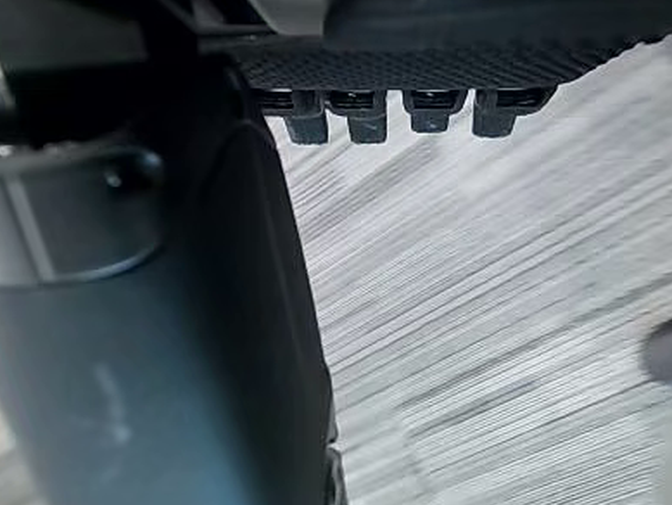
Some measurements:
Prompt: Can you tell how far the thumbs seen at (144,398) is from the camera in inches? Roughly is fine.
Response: 2

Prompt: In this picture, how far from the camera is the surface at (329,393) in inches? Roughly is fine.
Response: 3

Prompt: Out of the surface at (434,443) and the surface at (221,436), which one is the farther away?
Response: surface at (434,443)

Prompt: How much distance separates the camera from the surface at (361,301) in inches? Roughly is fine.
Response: 25

